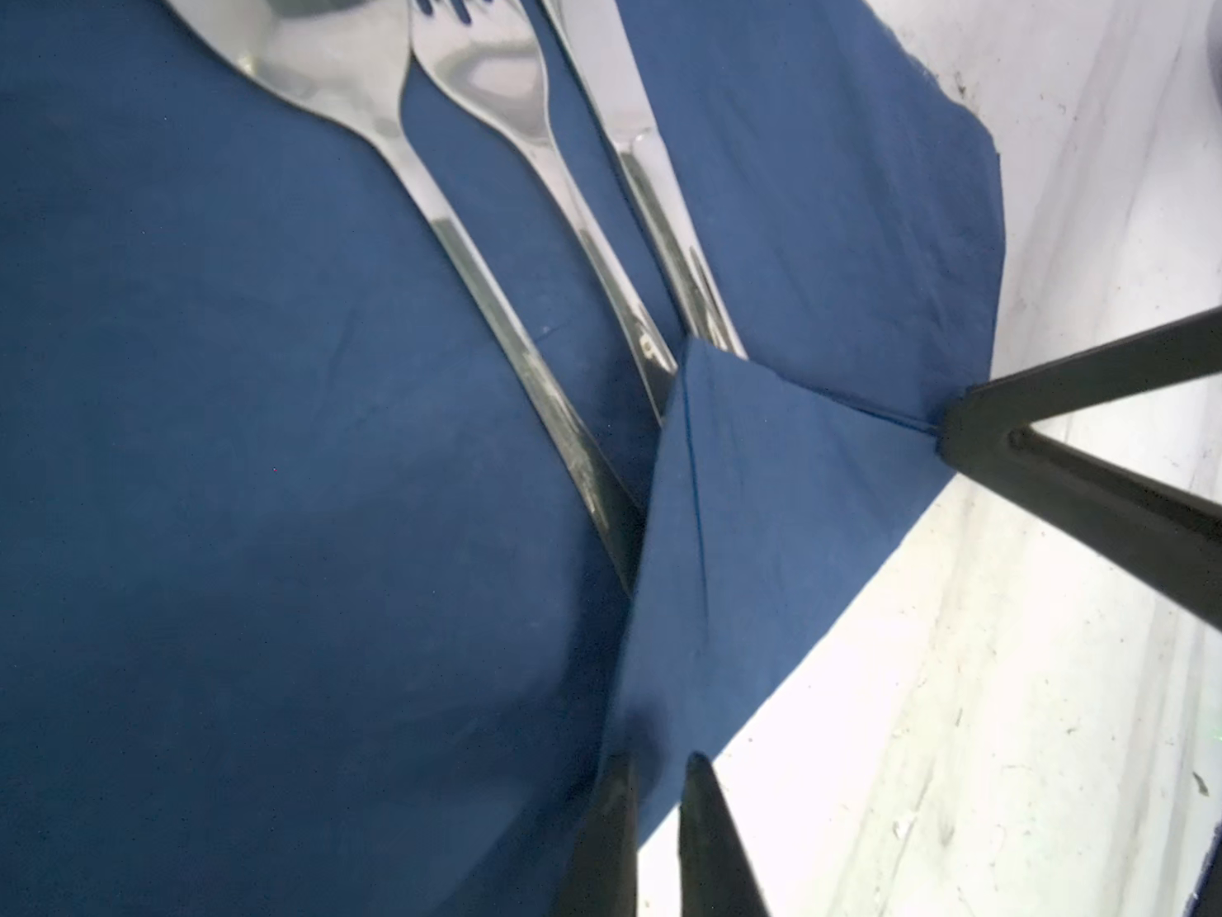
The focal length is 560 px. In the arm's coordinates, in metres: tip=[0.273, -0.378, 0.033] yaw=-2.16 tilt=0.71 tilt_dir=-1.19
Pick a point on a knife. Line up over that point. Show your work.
Knife: at (633, 118)
Spot straight below the gripper: (631, 764)
Error right in the image ≈ -0.004 m
Error up in the image ≈ 0.115 m
Image right, in the arm's axes = (cos(yaw), sin(yaw)) = (cos(-2.16), sin(-2.16)) = (-0.556, -0.831)
Image up, in the arm's axes = (-sin(yaw), cos(yaw)) = (0.831, -0.556)
Move = error right × image right + error up × image up = -0.004 × (-0.556, -0.831) + 0.115 × (0.831, -0.556) = (0.098, -0.061) m
Goal = tip + move = (0.273, -0.378) + (0.098, -0.061) = (0.371, -0.439) m
Distance to move = √(0.098² + (-0.061)²) = 0.115 m
Lined up already (within 0.02 m)? 0.115 ≥ 0.02, so no
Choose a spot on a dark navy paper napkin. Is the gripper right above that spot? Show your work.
Dark navy paper napkin: at (270, 672)
Spot straight below the gripper: (631, 764)
Error right in the image ≈ -0.058 m
Error up in the image ≈ 0.022 m
Image right, in the arm's axes = (cos(yaw), sin(yaw)) = (cos(-2.16), sin(-2.16)) = (-0.556, -0.831)
Image up, in the arm's axes = (-sin(yaw), cos(yaw)) = (0.831, -0.556)
Move = error right × image right + error up × image up = -0.058 × (-0.556, -0.831) + 0.022 × (0.831, -0.556) = (0.051, 0.036) m
Goal = tip + move = (0.273, -0.378) + (0.051, 0.036) = (0.324, -0.342) m
Distance to move = √(0.051² + 0.036²) = 0.062 m
Lined up (within 0.02 m)? 0.062 ≥ 0.02, so no
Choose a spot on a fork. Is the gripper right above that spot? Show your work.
Fork: at (474, 39)
Spot straight below the gripper: (631, 764)
Error right in the image ≈ -0.033 m
Error up in the image ≈ 0.120 m
Image right, in the arm's axes = (cos(yaw), sin(yaw)) = (cos(-2.16), sin(-2.16)) = (-0.556, -0.831)
Image up, in the arm's axes = (-sin(yaw), cos(yaw)) = (0.831, -0.556)
Move = error right × image right + error up × image up = -0.033 × (-0.556, -0.831) + 0.120 × (0.831, -0.556) = (0.118, -0.039) m
Goal = tip + move = (0.273, -0.378) + (0.118, -0.039) = (0.391, -0.417) m
Distance to move = √(0.118² + (-0.039)²) = 0.124 m
Lined up (within 0.02 m)? 0.124 ≥ 0.02, so no
